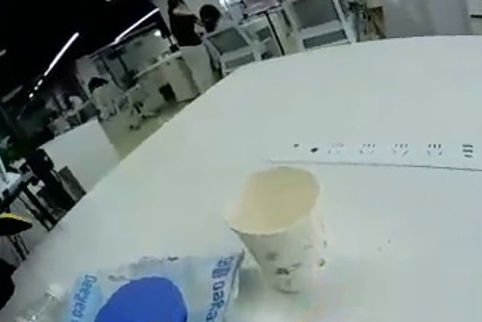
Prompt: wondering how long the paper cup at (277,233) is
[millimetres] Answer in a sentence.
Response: In real life, the paper cup at (277,233) is about 92 millimetres long.

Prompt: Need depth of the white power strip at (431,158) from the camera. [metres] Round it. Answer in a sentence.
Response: The white power strip at (431,158) is at a depth of 0.25 metres.

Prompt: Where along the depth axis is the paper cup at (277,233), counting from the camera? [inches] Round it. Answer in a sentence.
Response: In this image, the depth of the paper cup at (277,233) is roughly 6 inches.

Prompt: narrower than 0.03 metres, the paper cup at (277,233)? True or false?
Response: False.

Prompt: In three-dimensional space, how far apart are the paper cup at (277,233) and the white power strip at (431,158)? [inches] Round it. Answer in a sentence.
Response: The actual distance between the paper cup at (277,233) and the white power strip at (431,158) is close to 9 inches.

